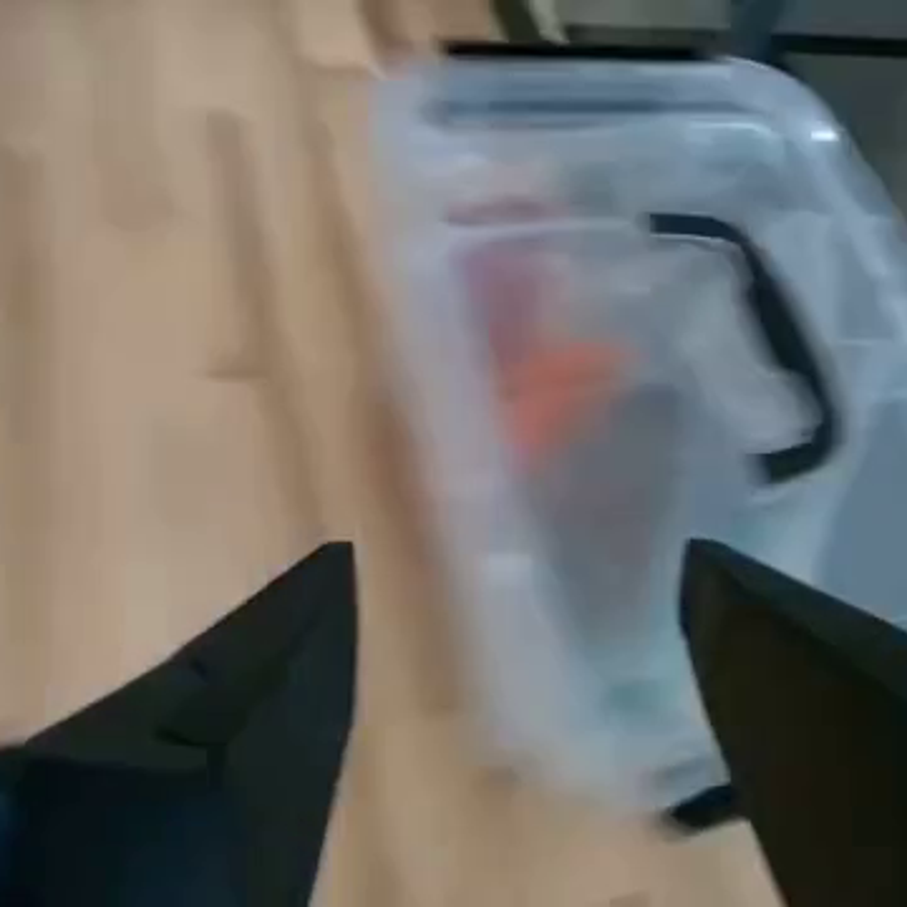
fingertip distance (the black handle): 17.4 cm
